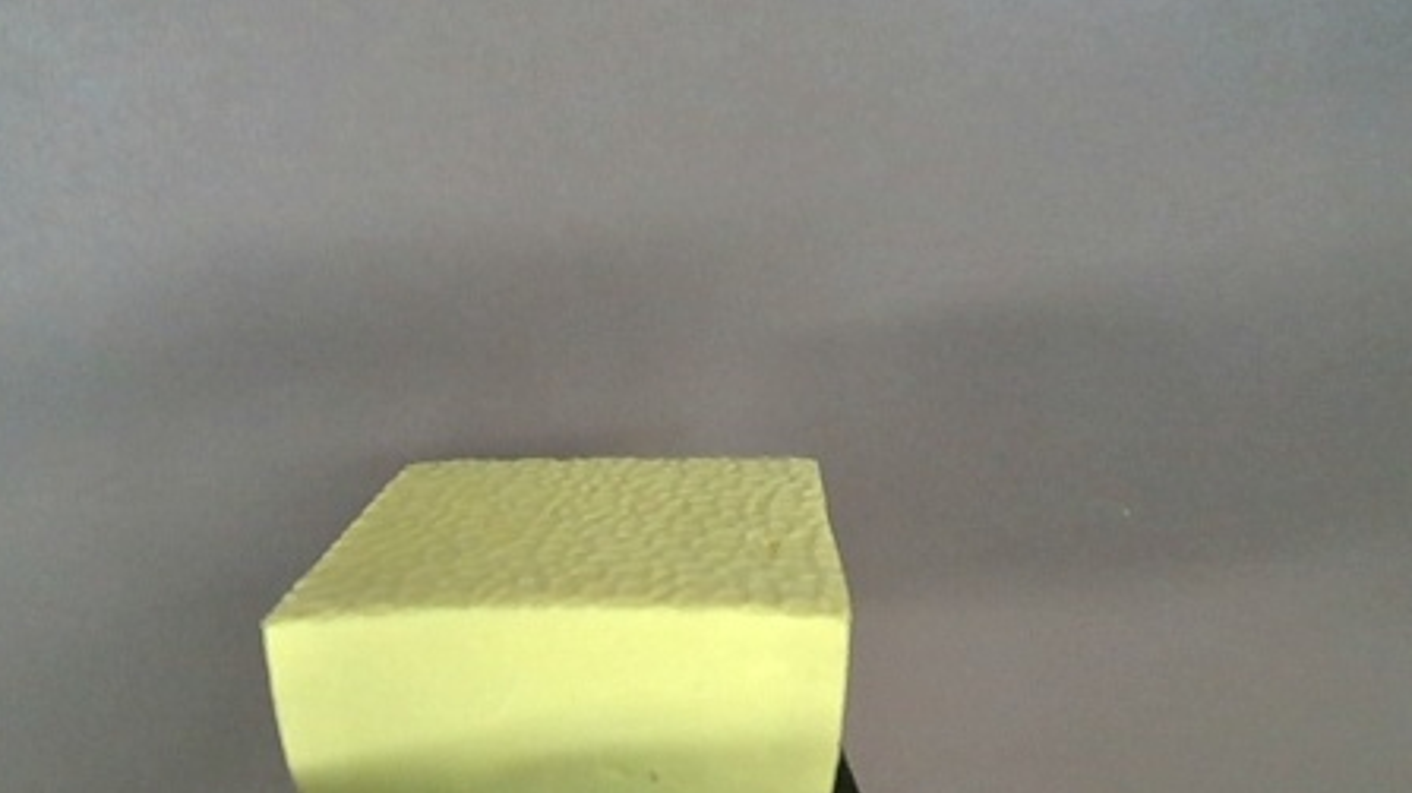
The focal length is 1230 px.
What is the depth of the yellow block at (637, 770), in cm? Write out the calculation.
Real size ~ 5.3 cm
Edge pixels: (292, 770), (835, 770)
Size in the image = 835 - 292 = 543 px
Depth = focal length * real size / size in the image = 1230 * 5.3 / 543 = 12.0 cm
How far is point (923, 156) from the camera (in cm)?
25.6
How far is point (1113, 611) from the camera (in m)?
0.28
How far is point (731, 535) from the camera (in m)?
0.14
